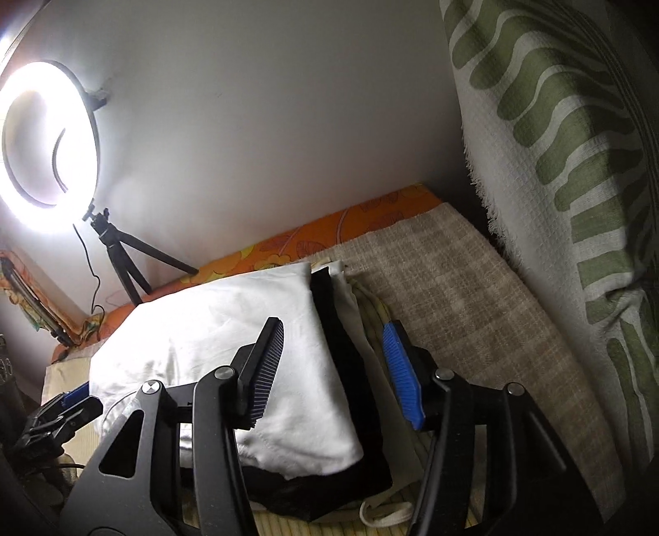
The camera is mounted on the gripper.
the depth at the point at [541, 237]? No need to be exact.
Around 22 cm.

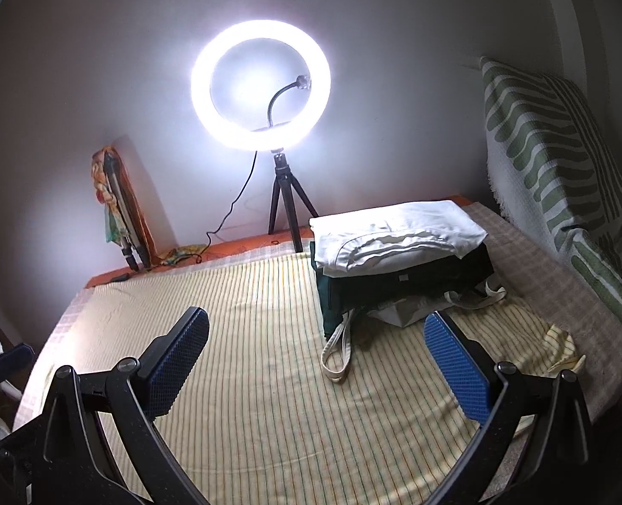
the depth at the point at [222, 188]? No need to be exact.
Around 57 cm.

